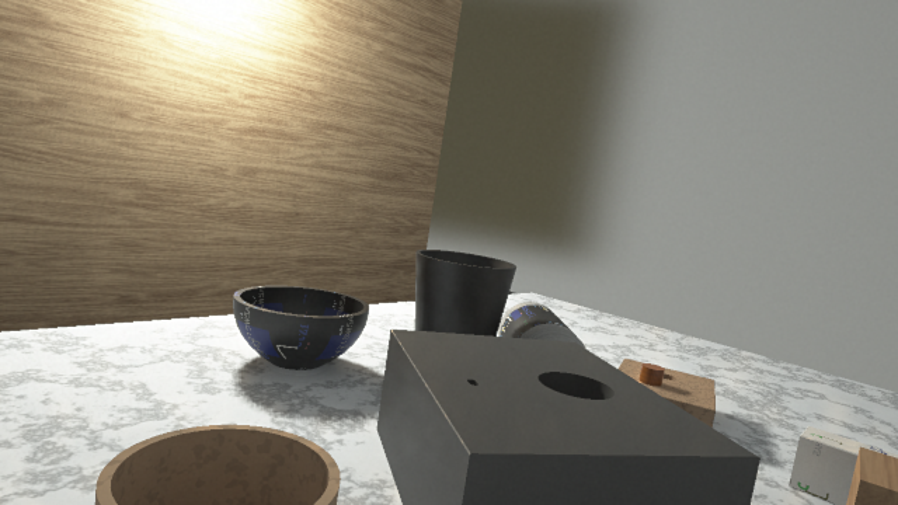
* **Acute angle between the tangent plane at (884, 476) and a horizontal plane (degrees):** 0°
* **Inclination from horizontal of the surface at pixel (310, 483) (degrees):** 89°
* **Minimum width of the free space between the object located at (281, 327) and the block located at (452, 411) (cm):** 8.3 centimeters
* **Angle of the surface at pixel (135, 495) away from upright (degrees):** 2°
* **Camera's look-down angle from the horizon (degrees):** 6°
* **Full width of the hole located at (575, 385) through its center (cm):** 4.1 centimeters
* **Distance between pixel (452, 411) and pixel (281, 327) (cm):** 22.1 centimeters
